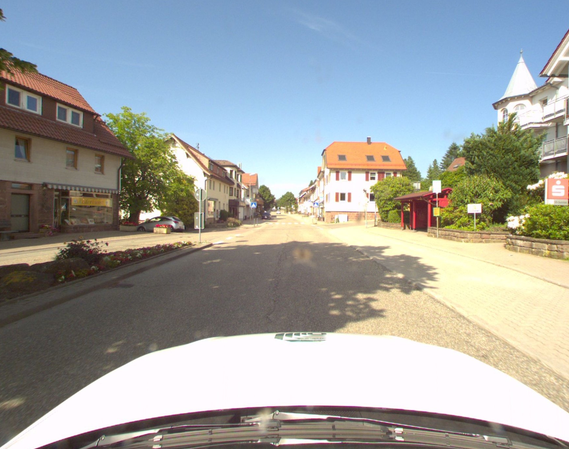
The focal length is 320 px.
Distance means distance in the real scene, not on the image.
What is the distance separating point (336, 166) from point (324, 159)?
27.0ft

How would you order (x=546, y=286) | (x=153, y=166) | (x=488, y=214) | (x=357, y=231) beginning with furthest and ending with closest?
(x=153, y=166) > (x=357, y=231) > (x=488, y=214) > (x=546, y=286)

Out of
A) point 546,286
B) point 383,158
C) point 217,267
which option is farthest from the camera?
point 383,158

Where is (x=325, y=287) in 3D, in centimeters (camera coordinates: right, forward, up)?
(86, 657, -128)

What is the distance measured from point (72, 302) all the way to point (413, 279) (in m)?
6.69

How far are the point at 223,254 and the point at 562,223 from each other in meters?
11.3

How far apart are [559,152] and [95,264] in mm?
28050

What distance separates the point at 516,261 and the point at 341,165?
34552 mm

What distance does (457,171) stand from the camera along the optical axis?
25.0 metres

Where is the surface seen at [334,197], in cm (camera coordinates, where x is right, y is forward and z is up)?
(688, 4275, 356)

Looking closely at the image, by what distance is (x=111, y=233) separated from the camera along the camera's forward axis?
2094 centimetres

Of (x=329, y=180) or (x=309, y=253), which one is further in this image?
(x=329, y=180)

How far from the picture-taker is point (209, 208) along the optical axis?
38.1 metres

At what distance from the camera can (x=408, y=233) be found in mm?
20710

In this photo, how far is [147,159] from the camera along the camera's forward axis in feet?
90.4

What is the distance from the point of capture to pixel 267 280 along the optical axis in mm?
7349

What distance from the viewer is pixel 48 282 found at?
20.4 ft

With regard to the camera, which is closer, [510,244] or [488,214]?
[510,244]

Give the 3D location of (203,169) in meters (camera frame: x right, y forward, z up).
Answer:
(-9.07, 36.27, 6.19)

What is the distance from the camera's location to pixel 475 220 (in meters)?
15.3

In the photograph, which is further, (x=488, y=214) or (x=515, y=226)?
(x=488, y=214)

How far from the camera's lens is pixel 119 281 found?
24.5ft

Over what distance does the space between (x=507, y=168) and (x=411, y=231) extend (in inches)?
283
